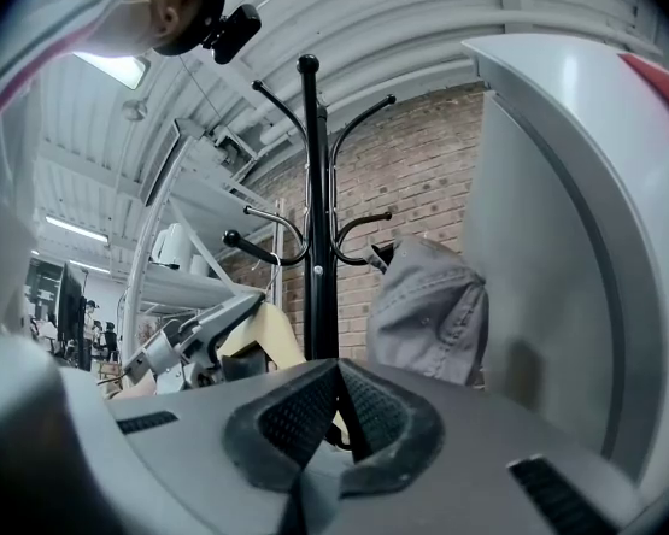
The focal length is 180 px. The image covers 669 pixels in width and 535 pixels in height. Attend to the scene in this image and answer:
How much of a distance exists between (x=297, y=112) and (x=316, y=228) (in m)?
1.17

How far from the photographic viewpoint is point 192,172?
611 mm

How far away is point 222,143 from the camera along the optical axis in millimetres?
1158

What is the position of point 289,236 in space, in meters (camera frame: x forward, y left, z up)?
(1.063, 0.265, 0.183)

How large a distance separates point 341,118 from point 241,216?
943 mm

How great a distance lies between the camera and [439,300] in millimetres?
139

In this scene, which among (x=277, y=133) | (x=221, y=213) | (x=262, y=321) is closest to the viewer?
(x=262, y=321)

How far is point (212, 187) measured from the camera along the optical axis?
71.3cm

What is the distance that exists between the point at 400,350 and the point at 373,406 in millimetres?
83

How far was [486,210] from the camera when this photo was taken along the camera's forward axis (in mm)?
266

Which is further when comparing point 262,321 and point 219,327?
point 262,321

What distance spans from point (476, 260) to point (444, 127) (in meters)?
0.83

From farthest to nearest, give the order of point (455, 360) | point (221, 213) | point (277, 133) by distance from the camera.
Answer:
point (277, 133), point (221, 213), point (455, 360)

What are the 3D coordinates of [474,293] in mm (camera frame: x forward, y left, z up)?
(133, -119, -22)

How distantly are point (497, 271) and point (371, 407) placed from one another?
1.163 ft

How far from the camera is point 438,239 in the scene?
2.121 feet

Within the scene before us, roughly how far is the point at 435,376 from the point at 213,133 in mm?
2055

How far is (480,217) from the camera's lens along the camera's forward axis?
0.994 ft

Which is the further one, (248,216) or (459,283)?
(248,216)

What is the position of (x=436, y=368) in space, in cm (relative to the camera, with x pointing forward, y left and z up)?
(13.4, -8.9, -8.8)

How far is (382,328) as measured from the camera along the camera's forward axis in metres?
0.15

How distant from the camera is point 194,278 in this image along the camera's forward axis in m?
0.58
